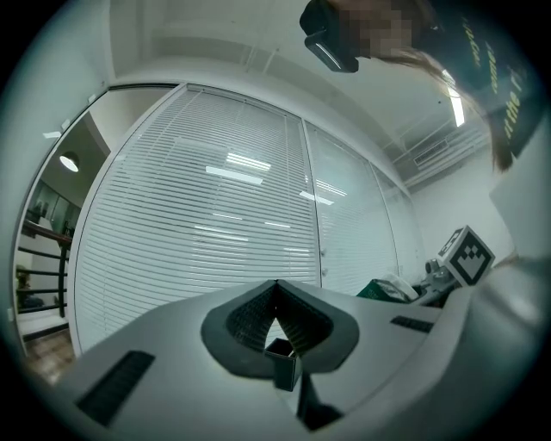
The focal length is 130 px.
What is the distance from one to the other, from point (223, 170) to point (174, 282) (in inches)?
20.40

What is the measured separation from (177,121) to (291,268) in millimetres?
1024

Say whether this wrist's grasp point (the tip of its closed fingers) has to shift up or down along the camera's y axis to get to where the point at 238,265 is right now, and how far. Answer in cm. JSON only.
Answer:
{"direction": "down", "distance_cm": 13.1}

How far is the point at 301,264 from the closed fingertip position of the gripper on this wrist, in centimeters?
50.1

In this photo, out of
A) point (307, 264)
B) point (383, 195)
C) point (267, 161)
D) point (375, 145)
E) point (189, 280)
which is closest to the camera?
point (189, 280)

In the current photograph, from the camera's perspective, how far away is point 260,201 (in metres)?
0.603

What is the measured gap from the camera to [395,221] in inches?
48.89

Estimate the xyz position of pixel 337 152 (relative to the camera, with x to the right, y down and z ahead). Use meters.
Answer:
(0.598, -0.648, 1.125)

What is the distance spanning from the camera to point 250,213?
56.4 cm

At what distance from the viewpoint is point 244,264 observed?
1.578 feet

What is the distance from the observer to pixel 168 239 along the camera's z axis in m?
0.394

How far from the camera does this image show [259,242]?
53.5 centimetres

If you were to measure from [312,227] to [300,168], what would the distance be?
0.400m

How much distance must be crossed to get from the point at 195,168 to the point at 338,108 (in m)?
2.598

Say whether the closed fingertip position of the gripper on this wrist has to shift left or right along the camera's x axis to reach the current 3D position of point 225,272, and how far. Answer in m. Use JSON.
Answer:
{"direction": "left", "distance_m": 0.197}

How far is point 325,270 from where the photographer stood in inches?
23.58

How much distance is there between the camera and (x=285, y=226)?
61.1 cm

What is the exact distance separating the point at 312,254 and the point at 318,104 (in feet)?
6.897

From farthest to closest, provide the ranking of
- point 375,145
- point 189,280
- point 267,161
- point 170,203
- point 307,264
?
point 375,145
point 267,161
point 307,264
point 170,203
point 189,280

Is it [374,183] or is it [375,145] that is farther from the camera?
[375,145]

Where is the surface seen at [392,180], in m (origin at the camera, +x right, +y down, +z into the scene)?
(2.016, -0.653, 1.761)

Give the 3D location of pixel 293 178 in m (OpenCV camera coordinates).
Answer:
(0.101, -0.231, 0.741)

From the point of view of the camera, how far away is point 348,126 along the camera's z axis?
169.3 cm

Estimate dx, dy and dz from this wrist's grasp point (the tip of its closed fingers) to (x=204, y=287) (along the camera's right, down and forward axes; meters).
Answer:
(-0.263, 0.194, 0.286)

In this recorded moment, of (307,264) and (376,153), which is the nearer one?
(307,264)

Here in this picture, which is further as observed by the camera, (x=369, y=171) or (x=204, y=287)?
(x=369, y=171)

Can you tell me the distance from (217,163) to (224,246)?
1.329 feet
